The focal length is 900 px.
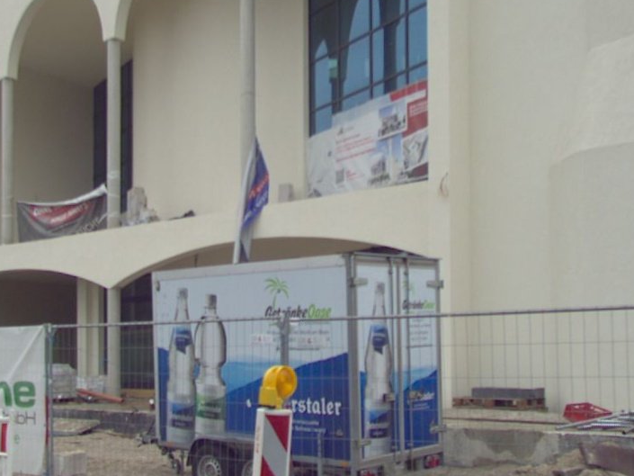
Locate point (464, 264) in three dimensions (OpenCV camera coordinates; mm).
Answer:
(2434, 446, 15395)

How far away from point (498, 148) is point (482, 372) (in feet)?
12.0

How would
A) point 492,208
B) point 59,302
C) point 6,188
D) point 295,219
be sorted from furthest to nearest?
point 59,302
point 6,188
point 295,219
point 492,208

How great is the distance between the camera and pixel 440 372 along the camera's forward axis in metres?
10.1

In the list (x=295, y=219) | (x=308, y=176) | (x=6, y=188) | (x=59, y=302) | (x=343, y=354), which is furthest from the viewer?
(x=59, y=302)

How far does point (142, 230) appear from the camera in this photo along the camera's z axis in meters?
19.8

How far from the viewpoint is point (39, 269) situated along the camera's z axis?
21889mm

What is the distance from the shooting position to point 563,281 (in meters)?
14.4

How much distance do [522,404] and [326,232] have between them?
16.1 feet

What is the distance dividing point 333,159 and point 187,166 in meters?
4.25

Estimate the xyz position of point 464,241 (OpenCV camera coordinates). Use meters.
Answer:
(2.43, 0.08, 15.42)

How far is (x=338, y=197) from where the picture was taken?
61.6 ft

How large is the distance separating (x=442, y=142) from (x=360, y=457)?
7500mm

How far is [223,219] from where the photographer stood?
18384 millimetres

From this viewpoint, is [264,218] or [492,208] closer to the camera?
[492,208]

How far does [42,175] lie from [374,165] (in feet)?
50.7

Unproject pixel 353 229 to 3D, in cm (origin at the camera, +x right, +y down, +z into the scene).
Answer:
(64, -15, 1650)

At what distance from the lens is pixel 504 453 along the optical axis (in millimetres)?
11820

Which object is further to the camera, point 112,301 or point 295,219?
point 112,301

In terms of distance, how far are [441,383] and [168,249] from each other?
10247 millimetres

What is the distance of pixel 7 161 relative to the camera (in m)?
23.2

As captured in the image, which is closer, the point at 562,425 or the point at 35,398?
the point at 35,398

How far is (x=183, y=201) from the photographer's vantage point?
21552 millimetres
